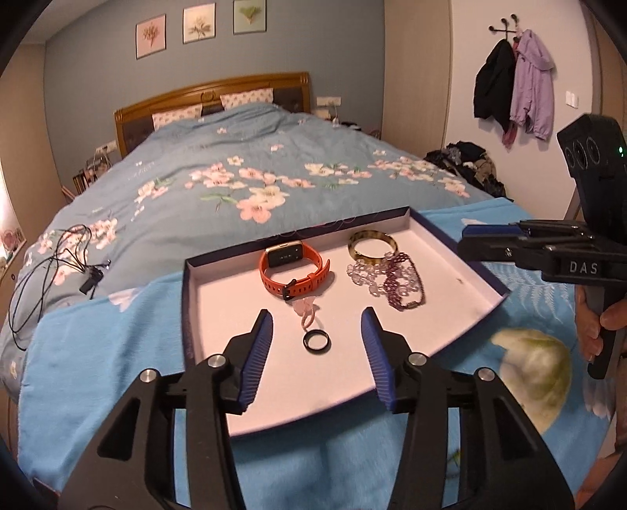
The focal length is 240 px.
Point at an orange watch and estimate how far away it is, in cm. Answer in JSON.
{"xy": [277, 255], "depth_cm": 25.9}
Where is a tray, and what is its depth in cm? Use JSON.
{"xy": [225, 294], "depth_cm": 23.5}
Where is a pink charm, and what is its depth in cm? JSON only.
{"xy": [303, 307], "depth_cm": 21.8}
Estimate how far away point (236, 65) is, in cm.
154.6
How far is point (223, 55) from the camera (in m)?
1.437
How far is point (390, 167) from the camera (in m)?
0.812
